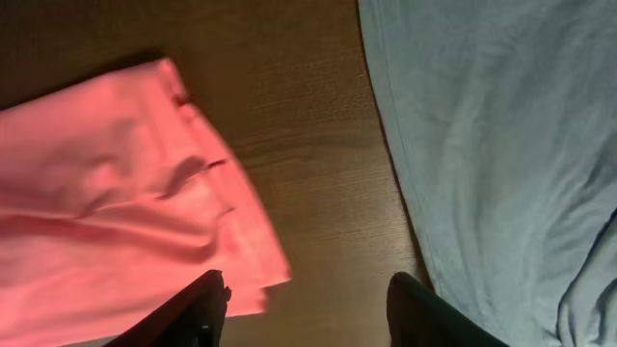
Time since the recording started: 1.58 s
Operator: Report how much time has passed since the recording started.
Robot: 1.58 s have passed since the recording started.
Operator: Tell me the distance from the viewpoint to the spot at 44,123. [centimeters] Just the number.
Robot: 23.3
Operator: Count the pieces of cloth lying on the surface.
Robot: Two pieces of cloth
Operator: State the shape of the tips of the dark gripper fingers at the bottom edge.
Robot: Rounded
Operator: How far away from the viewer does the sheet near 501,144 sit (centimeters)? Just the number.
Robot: 22.0
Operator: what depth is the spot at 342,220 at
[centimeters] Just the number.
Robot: 26.5
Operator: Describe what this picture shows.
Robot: A folded pinkish-red cloth lies on the left and a rumpled grey-green cloth on the right of a brown wooden surface, with two dark gripper fingers at the bottom edge.
